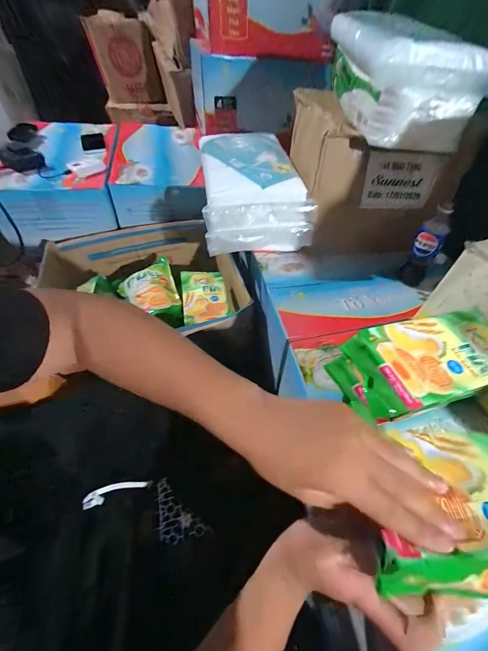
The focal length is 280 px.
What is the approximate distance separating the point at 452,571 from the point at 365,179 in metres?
0.594

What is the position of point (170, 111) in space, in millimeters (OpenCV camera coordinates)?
(-331, -1007, 1356)

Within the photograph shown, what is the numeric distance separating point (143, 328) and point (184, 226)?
610mm

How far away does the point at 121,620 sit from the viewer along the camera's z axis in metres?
0.366

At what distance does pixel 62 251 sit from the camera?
0.799m

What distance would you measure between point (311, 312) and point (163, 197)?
55.9 centimetres

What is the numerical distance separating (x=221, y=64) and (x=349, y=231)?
755 millimetres

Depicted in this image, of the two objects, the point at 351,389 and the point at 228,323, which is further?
the point at 228,323

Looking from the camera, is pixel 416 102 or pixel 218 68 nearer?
pixel 416 102

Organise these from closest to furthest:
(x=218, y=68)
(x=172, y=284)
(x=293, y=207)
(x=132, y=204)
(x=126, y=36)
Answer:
(x=293, y=207) → (x=172, y=284) → (x=132, y=204) → (x=218, y=68) → (x=126, y=36)

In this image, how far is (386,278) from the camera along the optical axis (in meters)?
0.640

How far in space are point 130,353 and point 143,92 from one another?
1621 mm

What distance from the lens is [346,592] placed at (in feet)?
0.791

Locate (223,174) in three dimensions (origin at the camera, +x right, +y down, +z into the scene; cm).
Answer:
(-3.8, -32.2, 60.3)

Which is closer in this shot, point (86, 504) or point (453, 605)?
point (453, 605)

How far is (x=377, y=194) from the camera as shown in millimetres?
558

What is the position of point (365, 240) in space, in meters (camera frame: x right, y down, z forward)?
(0.282, -0.194, 0.617)

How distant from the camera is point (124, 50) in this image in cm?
127.7

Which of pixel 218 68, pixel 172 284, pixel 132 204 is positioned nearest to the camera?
pixel 172 284

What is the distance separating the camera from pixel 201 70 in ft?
3.370

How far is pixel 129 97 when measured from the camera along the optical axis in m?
1.387

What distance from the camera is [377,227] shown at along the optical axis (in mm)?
599

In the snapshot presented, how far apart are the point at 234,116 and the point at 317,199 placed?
25.44 inches
